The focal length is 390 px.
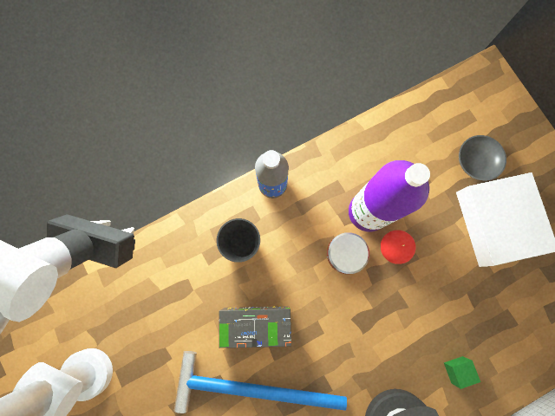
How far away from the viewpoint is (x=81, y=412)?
2.557 feet

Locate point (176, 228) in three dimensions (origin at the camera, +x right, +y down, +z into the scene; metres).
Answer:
(-0.218, 0.044, 0.846)

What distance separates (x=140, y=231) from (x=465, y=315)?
27.84 inches

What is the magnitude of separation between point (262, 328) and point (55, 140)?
1.602 meters

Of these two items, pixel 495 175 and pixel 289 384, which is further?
pixel 495 175

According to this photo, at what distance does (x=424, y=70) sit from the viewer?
1.906 m

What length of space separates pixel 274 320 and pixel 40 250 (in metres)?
0.415

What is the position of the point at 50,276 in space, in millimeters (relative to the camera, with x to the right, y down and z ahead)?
(-268, 80, 463)

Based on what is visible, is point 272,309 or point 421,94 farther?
point 421,94

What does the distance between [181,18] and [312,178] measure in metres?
1.511

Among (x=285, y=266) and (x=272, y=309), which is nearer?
(x=272, y=309)

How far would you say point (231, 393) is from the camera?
0.766 m

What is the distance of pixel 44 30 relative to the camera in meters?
1.948

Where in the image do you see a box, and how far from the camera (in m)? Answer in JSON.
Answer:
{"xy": [254, 327], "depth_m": 0.732}

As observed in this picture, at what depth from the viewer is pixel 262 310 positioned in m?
0.738

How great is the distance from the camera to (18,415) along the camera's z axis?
1.767 feet

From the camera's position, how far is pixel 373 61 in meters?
1.915

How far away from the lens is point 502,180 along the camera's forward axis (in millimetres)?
804
